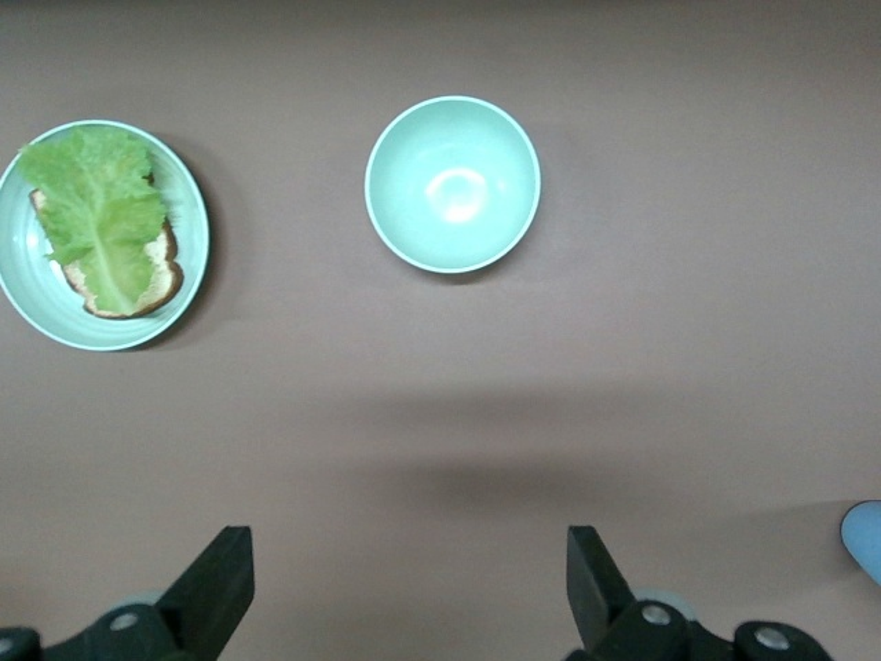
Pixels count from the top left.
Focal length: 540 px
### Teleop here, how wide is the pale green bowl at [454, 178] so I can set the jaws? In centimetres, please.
14cm

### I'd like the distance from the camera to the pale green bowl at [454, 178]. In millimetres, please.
450mm

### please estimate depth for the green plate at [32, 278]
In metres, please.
0.48m

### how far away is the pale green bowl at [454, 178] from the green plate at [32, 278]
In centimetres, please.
39cm

